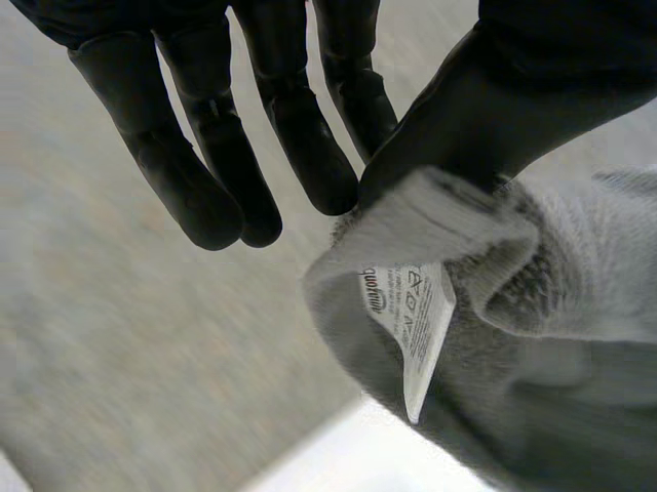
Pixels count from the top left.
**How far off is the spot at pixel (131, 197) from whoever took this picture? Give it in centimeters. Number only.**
56.7

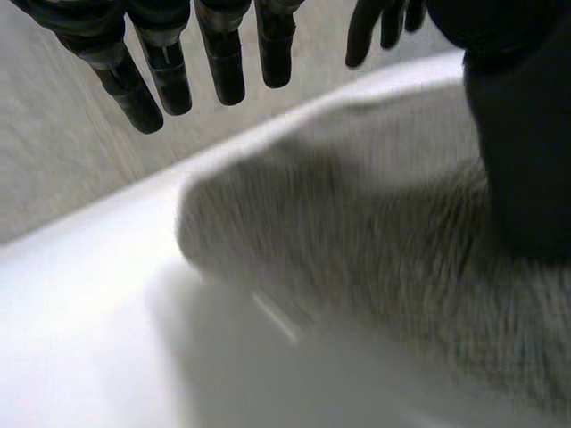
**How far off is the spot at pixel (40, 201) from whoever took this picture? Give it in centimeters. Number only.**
54.7

